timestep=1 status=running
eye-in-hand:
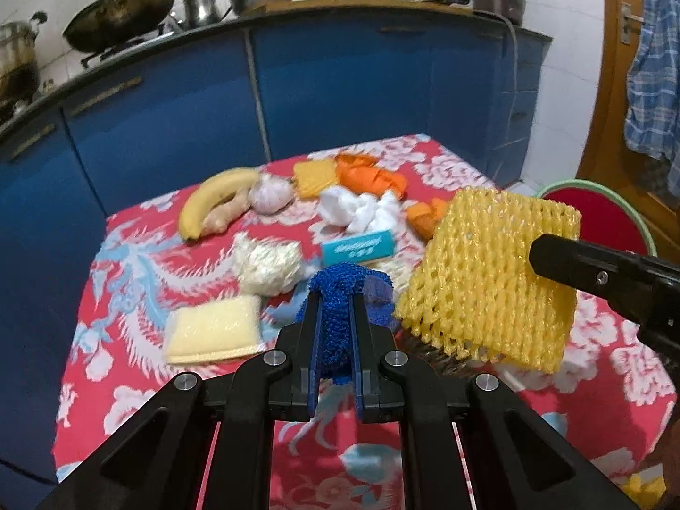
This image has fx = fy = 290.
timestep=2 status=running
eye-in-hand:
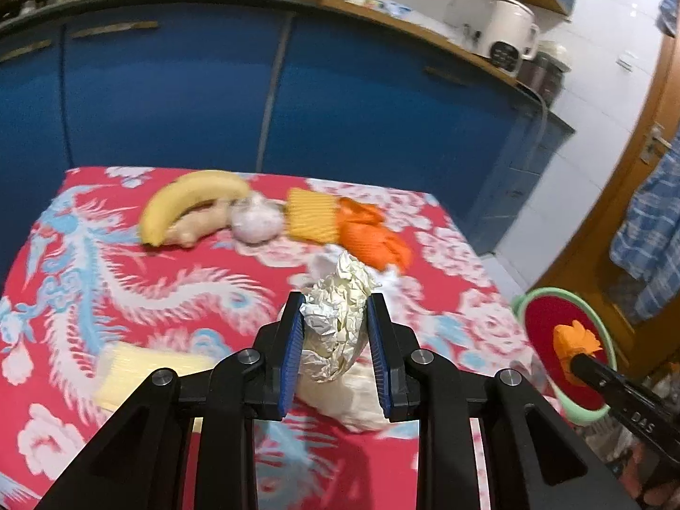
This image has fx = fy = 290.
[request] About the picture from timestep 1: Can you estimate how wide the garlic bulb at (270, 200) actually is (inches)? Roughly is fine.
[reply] 2
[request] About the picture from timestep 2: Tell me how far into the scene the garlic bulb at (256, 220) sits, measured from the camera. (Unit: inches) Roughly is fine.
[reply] 11
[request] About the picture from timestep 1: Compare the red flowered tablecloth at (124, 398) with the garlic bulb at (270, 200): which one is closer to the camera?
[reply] red flowered tablecloth
